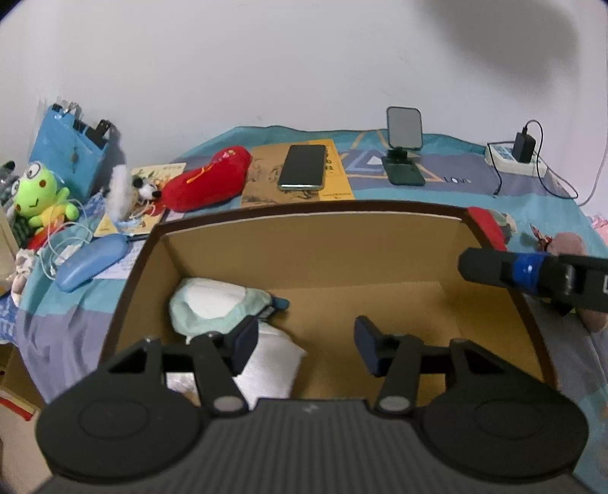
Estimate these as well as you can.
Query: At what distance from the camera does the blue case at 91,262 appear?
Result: 35.5 cm
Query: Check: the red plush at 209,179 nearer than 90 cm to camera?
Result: Yes
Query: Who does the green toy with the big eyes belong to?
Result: I can't tell who owns it from a photo.
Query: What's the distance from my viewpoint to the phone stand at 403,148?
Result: 49.2 cm
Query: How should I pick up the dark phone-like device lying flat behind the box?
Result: Grip it gently by its edges and avoid pressing hard on its flat face.
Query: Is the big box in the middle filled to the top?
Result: No, it's mostly empty.
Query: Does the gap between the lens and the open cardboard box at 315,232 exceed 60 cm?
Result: No
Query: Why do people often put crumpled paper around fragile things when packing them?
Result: It cushions them and keeps them from knocking against each other.
